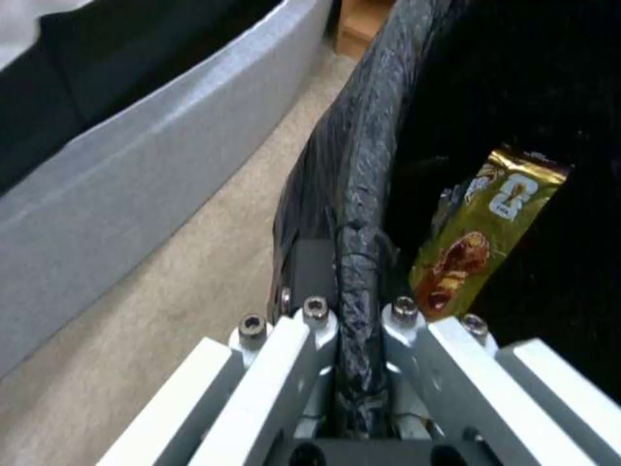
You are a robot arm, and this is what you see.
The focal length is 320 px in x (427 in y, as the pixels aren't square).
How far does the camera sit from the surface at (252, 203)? 606 mm
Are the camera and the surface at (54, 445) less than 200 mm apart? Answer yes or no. No
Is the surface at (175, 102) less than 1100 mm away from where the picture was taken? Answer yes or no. Yes
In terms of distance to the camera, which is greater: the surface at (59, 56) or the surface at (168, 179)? The surface at (168, 179)
